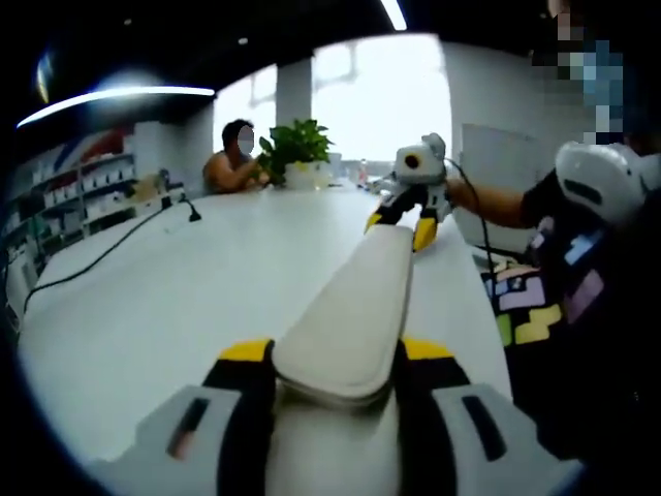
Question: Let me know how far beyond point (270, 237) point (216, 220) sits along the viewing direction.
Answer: Roughly 13.0 cm.

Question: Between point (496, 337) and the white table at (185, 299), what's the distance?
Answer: Roughly 27.0 cm.

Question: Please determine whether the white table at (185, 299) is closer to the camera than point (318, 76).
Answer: Yes.

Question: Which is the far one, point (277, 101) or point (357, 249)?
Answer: Point (277, 101).

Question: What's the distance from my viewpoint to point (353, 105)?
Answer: Roughly 223.7 cm.

